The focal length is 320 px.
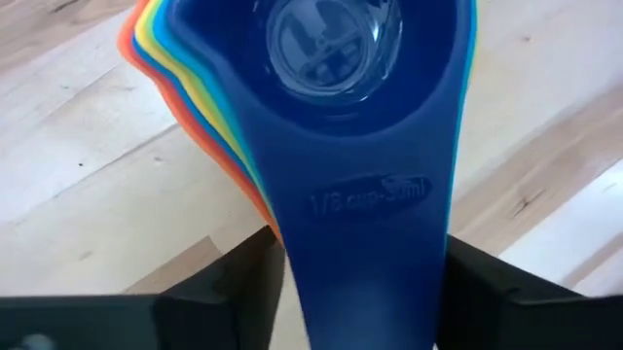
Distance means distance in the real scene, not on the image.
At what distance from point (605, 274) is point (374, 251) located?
0.603 feet

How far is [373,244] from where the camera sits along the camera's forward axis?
0.071m

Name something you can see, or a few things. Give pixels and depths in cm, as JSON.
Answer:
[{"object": "dark blue cup", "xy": [331, 49], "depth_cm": 6.9}]

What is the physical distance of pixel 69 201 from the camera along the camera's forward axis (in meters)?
0.118

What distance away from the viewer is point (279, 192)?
6.6cm

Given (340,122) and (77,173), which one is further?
(77,173)

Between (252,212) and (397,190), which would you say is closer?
(397,190)

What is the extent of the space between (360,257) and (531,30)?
0.153 metres

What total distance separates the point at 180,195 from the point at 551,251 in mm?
186

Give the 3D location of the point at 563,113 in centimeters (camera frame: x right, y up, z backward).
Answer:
(12.7, 3.3, -15.9)

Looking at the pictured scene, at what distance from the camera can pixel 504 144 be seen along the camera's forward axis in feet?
0.504

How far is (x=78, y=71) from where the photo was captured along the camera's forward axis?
11.4 centimetres

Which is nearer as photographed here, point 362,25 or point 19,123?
point 362,25

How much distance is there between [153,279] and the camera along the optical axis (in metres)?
0.126

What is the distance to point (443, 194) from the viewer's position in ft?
0.232

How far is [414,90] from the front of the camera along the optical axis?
6.6cm

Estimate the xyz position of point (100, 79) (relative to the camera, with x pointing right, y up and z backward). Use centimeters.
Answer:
(-8.0, 3.7, -11.6)
